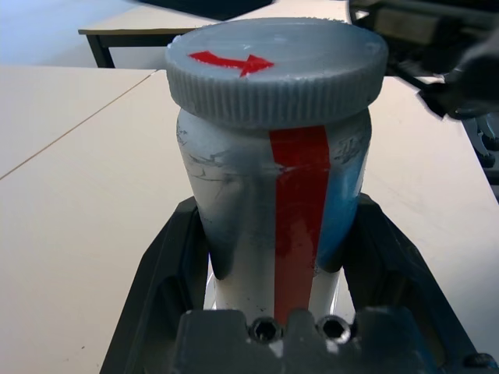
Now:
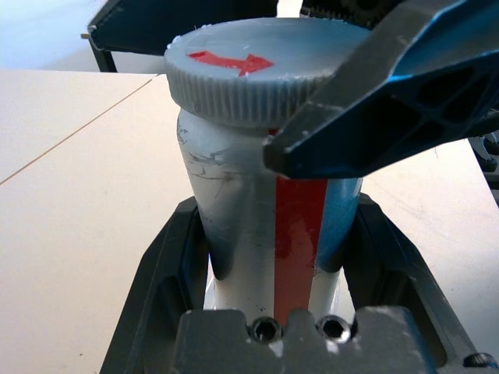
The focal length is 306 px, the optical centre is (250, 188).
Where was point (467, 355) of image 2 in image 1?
on the gripper
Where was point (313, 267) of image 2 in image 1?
on the gripper
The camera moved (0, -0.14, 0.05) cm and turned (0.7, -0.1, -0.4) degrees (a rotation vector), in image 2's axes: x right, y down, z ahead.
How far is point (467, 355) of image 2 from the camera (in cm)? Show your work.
Match in image 1: it moves with the camera, so can't triangulate
Estimated depth ≈ 6.6 cm
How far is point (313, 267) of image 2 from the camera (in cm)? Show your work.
Match in image 1: it moves with the camera, so can't triangulate
Estimated depth ≈ 10.1 cm
